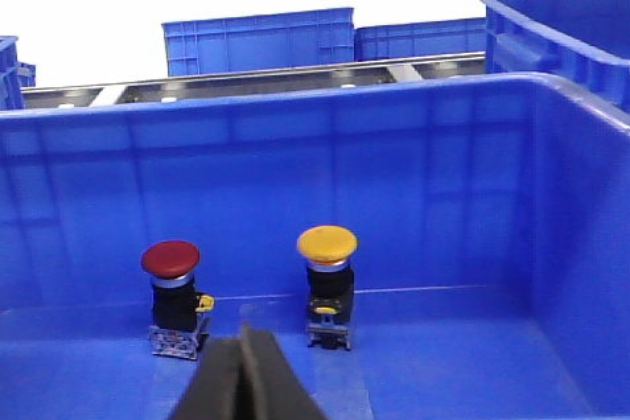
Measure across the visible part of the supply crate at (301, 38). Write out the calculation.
Actual size ≈ 39.5 cm
Edges: (166, 50), (353, 34)
Apparent size = √((353 - 166)² + (50 - 34)²) = 188 px
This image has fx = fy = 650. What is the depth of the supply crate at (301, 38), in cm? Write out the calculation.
Depth = focal length × actual size / apparent size = 650 × 39.5 / 188 = 136.6 cm
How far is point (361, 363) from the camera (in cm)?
41.7
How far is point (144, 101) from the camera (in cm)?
105.6
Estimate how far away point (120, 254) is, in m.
0.484
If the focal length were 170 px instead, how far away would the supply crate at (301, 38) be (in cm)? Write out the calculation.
Depth = focal length × actual size / apparent size = 170 × 39.5 / 188 = 35.7 cm
